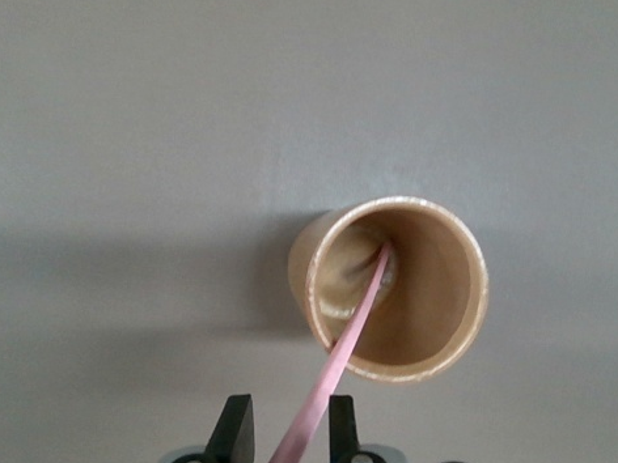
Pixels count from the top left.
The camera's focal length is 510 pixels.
depth from camera for point (x=335, y=462)
Measure in mm. Tell me briefly.
Its depth is about 122 mm.
What's the camera depth reading for the orange-brown cup at (x=434, y=314)? Measure in mm. Tell me briefly.
Roughly 249 mm.
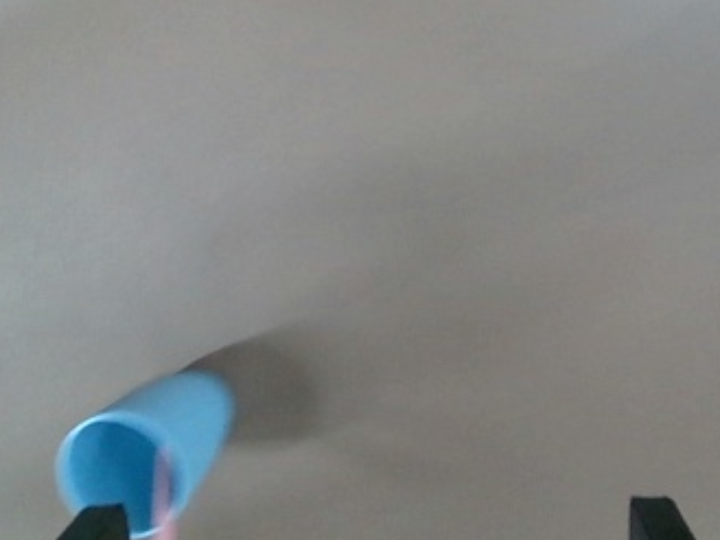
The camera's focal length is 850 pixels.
depth from camera for point (x=489, y=466)
Measure in mm. Tell me briefly.
Its depth is about 577 mm.
What's the camera depth reading for point (x=342, y=114)? Measure in mm. Tell me briefly.
Roughly 541 mm.
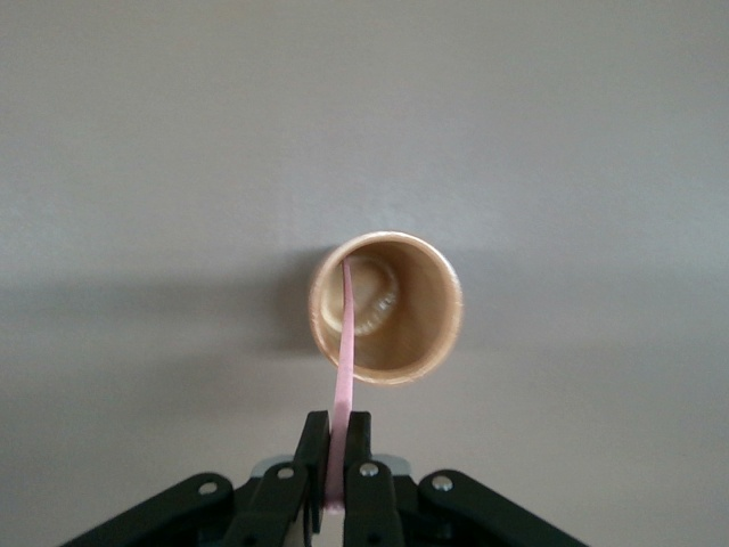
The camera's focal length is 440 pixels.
depth from camera for the orange-brown cup at (x=424, y=326)
Measure in mm. Tell me briefly.
Its depth is about 264 mm.
What's the camera depth reading for the pink chopstick at (x=342, y=365)? Measure in mm. Tell me briefly.
Roughly 193 mm.
